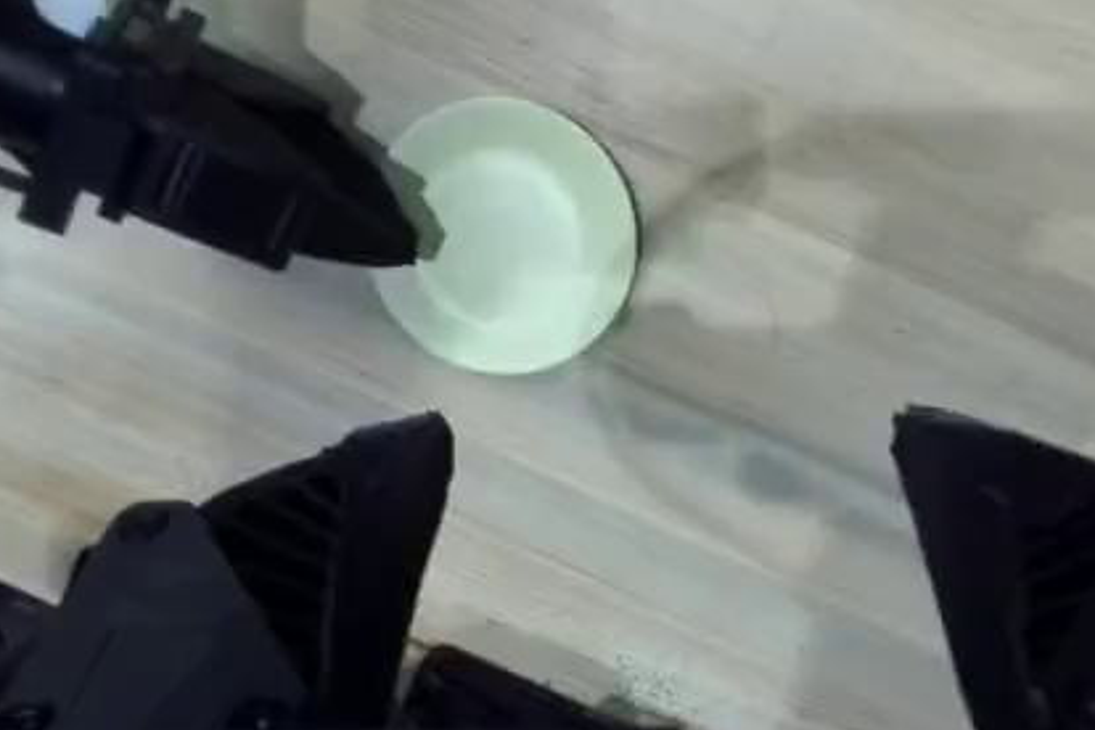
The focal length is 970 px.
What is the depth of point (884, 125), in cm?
38.7
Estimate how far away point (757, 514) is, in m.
0.428
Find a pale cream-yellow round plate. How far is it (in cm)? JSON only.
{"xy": [511, 302], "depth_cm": 41.0}
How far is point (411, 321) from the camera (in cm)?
41.3
